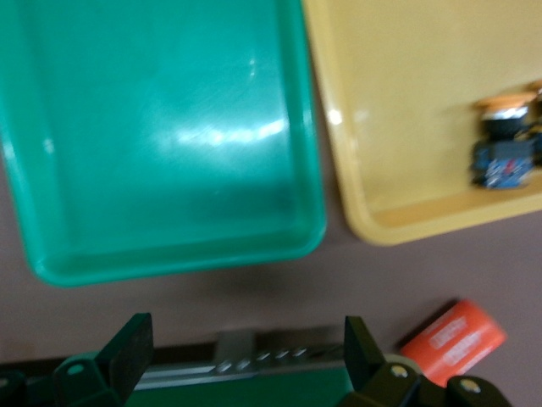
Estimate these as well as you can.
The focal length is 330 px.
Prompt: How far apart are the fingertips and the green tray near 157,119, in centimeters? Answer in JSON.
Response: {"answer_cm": 20.2}

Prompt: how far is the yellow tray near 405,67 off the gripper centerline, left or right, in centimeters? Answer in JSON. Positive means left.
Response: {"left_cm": -12.9}

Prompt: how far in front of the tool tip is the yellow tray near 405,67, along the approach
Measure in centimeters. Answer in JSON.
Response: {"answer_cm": 14.2}

